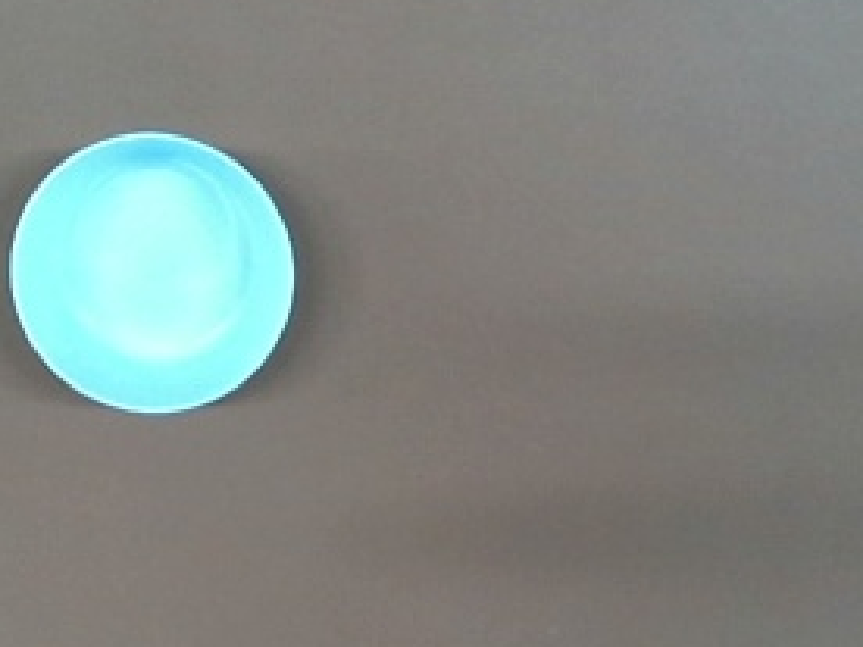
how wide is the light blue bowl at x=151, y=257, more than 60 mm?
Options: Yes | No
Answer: Yes
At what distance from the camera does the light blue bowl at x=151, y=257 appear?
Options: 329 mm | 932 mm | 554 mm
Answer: 554 mm
